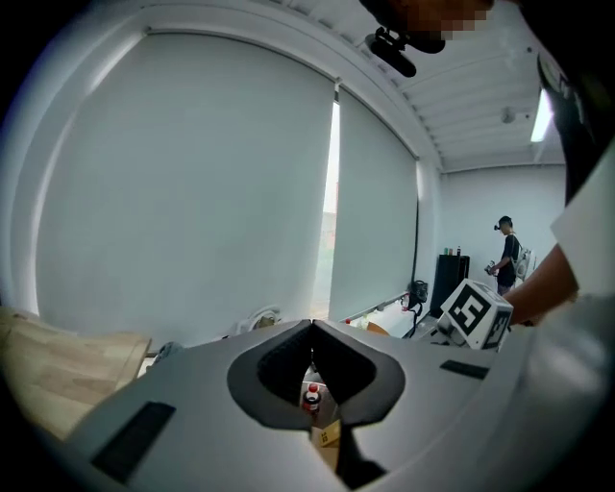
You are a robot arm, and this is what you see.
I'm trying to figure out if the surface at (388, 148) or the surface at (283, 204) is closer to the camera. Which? The surface at (283, 204).
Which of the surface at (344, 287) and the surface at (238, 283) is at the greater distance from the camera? The surface at (344, 287).
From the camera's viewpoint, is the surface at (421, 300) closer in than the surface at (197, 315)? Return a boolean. False
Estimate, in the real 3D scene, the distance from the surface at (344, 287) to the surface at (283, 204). Approx. 69.7 centimetres.
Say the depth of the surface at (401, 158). Approx. 151.3 centimetres.
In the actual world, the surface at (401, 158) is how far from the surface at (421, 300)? Approx. 186.4 centimetres.
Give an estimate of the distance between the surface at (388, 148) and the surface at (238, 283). Approx. 190.5 centimetres.
